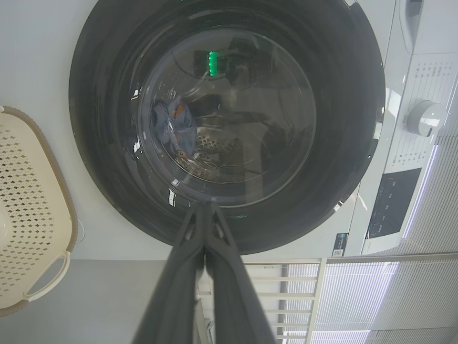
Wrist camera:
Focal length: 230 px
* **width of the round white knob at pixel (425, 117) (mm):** 59
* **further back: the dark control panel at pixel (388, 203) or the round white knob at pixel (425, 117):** dark control panel
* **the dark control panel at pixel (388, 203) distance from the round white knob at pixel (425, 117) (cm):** 17.3
